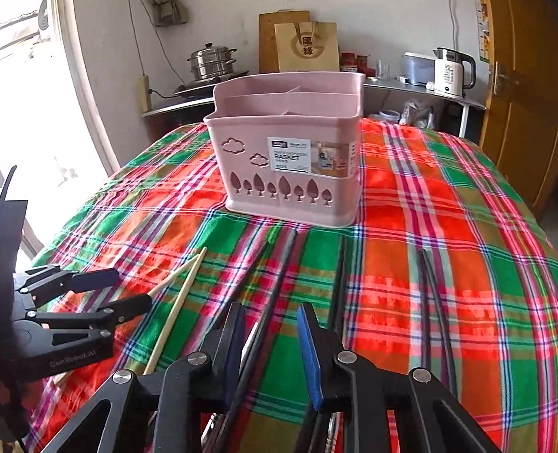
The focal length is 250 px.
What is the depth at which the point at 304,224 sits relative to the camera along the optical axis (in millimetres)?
253

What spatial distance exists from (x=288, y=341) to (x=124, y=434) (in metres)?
0.133

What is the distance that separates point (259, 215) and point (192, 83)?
127.5 cm

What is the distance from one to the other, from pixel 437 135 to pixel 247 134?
17.64 inches

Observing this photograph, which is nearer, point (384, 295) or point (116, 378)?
point (116, 378)

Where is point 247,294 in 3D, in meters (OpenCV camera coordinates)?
(-0.025, 0.054, 0.192)

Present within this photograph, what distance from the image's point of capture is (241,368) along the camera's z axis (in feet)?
0.478

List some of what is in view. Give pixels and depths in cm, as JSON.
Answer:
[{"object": "plaid cloth", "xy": [453, 203], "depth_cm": 25.5}, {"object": "pink basket", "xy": [291, 167], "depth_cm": 22.2}, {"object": "dark chopsticks", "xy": [266, 312], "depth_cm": 17.7}]

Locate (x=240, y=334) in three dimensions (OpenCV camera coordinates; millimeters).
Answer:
(-16, 45, 96)

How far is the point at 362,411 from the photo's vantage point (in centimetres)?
4.9

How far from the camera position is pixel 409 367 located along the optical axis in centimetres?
13.0

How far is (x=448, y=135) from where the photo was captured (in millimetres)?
450

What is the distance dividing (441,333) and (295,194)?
0.590ft

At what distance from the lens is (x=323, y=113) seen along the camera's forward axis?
0.716ft

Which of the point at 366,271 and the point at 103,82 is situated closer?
the point at 366,271

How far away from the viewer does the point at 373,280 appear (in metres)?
0.188

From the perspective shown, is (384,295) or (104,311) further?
(384,295)

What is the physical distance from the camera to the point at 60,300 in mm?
192
